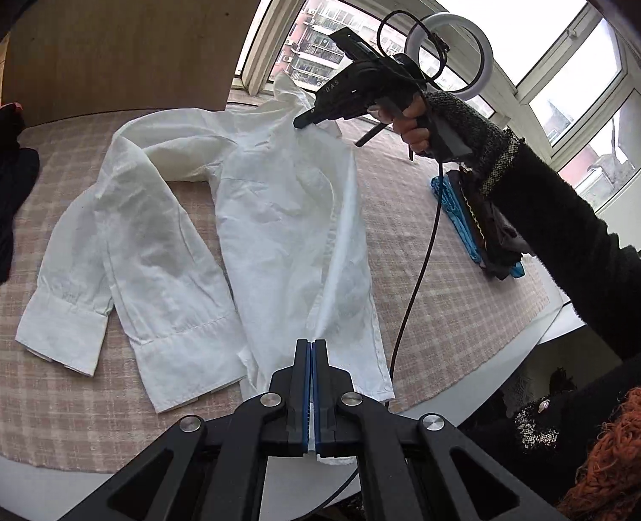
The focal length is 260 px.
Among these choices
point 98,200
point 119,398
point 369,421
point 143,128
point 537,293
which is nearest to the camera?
point 369,421

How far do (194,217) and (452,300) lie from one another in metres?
0.40

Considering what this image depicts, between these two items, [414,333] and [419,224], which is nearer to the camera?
[414,333]

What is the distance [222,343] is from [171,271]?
83 millimetres

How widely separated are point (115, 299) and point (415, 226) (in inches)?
18.31

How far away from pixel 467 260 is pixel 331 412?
0.53 metres

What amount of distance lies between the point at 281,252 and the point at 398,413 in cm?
22.4

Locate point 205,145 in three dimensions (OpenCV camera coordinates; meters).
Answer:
(-0.139, -0.144, 0.278)

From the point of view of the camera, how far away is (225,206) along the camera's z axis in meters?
0.27

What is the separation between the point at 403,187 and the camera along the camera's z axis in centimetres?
52.4

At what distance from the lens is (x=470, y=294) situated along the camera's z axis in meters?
0.43

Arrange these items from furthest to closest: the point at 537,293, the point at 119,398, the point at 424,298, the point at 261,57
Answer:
the point at 537,293
the point at 261,57
the point at 424,298
the point at 119,398

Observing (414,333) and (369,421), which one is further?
(414,333)

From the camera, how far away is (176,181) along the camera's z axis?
286 millimetres

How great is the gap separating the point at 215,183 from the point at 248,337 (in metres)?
0.19

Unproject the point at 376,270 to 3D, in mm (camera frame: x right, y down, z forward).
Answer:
(77, 14, 352)

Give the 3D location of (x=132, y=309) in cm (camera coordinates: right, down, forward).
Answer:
(-16.3, 4.0, 18.1)

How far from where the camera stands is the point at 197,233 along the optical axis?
0.788ft

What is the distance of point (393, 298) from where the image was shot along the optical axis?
338 mm

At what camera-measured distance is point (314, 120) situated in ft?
1.01

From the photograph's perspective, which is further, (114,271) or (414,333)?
(414,333)

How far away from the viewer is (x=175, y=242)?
0.22 m

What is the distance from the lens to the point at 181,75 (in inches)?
12.87
